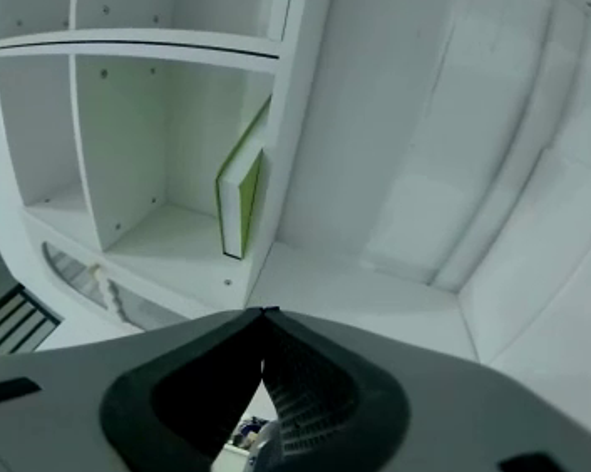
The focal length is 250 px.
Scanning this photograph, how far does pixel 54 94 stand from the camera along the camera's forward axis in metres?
0.40

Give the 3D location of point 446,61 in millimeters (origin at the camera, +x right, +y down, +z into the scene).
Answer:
(282, -294, 353)

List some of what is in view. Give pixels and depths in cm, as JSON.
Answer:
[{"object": "book", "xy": [243, 194], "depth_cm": 25.9}]

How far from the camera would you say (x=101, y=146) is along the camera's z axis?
0.35m

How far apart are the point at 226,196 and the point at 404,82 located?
382 millimetres

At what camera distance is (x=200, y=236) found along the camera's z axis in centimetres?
56.4

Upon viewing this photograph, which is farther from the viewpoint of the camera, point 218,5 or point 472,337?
point 472,337

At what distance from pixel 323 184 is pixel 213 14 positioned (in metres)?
0.42

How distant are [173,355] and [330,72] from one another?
0.48 metres

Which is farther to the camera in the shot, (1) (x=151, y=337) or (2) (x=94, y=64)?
(2) (x=94, y=64)

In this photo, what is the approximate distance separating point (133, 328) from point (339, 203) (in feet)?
2.01

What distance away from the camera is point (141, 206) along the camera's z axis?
20.79 inches

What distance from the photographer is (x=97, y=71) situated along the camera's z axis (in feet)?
0.87

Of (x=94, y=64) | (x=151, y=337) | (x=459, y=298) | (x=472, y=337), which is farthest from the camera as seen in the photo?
(x=459, y=298)

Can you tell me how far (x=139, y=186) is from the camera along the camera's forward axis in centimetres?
49.7

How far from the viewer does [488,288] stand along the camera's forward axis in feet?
1.66

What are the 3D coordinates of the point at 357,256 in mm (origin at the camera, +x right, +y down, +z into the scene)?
(152, 53, 632)

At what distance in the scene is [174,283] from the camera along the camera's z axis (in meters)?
0.46
